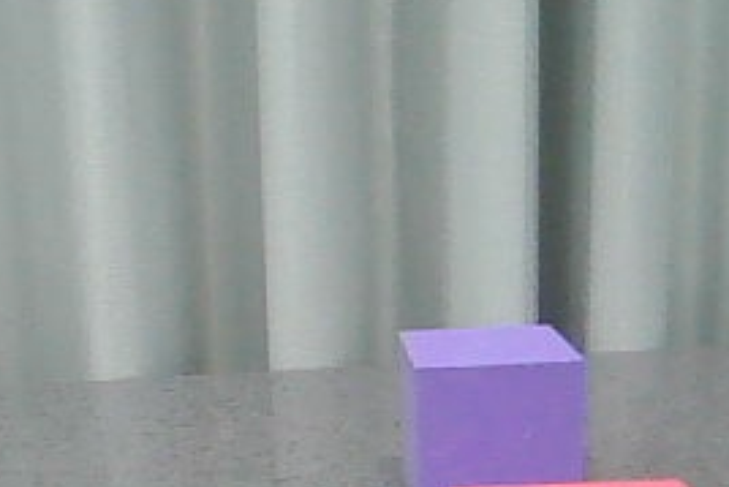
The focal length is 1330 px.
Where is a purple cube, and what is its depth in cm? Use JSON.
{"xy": [496, 398], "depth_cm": 47.5}
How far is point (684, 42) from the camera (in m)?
0.708
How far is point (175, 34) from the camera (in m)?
0.703
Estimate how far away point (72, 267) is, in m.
0.723
